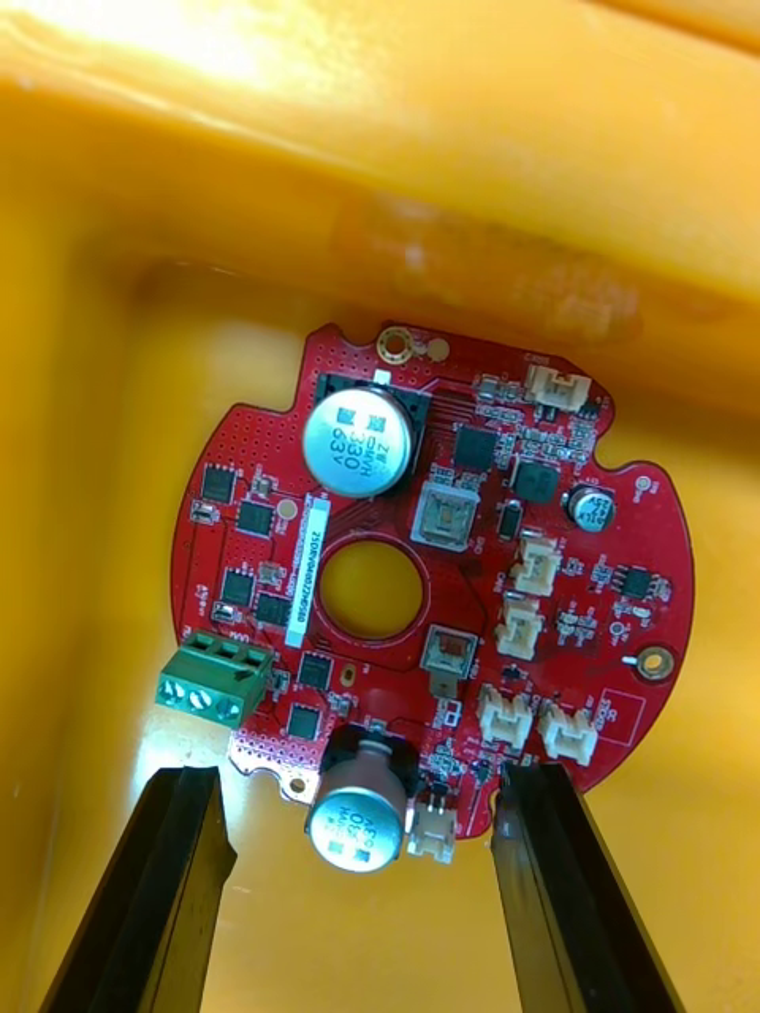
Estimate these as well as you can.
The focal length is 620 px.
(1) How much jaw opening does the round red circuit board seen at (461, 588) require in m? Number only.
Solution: 0.092
